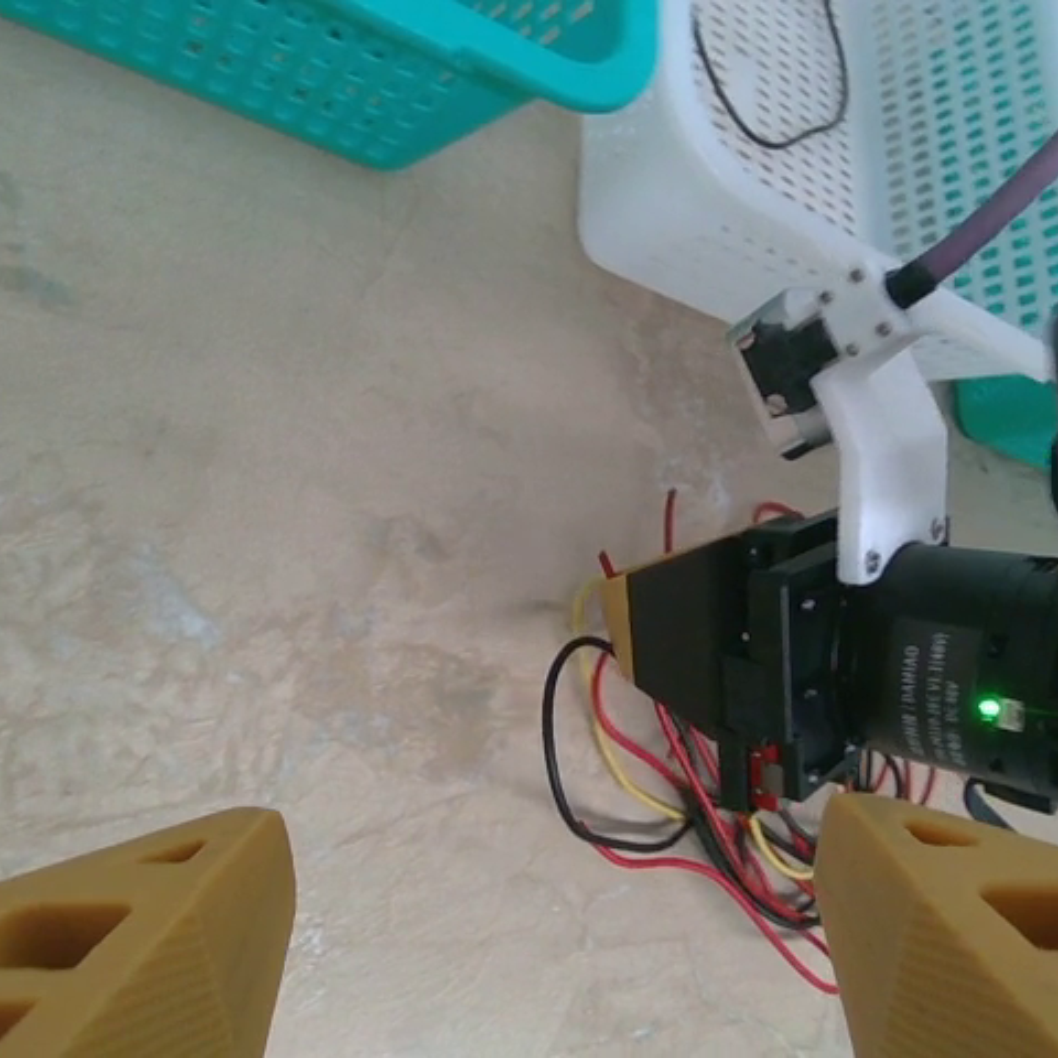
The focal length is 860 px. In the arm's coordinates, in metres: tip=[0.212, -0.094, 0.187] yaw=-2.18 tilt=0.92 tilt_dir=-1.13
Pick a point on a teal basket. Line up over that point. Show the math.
Teal basket: pixel (380, 82)
Going straight down, the gripper lands at: (192, 803)
Offset right in the picture ~ 0.013 m
Offset up in the picture ~ 0.200 m
Picture right, in the arm's axes = (cos(yaw), sin(yaw)) = (cos(-2.18), sin(-2.18)) = (-0.572, -0.820)
Picture up, in the arm's axes = (-sin(yaw), cos(yaw)) = (0.820, -0.572)
Move = offset right * picture right + offset up * picture up = 0.013 * (-0.572, -0.820) + 0.200 * (0.820, -0.572) = (0.157, -0.125) m
Target = tip + move = (0.212, -0.094) + (0.157, -0.125) = (0.369, -0.219) m
Length of the move = sqrt(0.157**2 + (-0.125)**2) = 0.201 m
Lined up already (within 0.02 m)? 0.201 >= 0.02, so no
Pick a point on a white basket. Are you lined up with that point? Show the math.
White basket: pixel (697, 214)
Going straight down, the gripper lands at: (192, 803)
Offset right in the picture ~ 0.120 m
Offset up in the picture ~ 0.188 m
Picture right, in the arm's axes = (cos(yaw), sin(yaw)) = (cos(-2.18), sin(-2.18)) = (-0.572, -0.820)
Picture up, in the arm's axes = (-sin(yaw), cos(yaw)) = (0.820, -0.572)
Move = offset right * picture right + offset up * picture up = 0.120 * (-0.572, -0.820) + 0.188 * (0.820, -0.572) = (0.086, -0.206) m
Target = tip + move = (0.212, -0.094) + (0.086, -0.206) = (0.298, -0.300) m
Length of the move = sqrt(0.086**2 + (-0.206)**2) = 0.223 m
Lined up (within 0.02 m)? 0.223 >= 0.02, so no
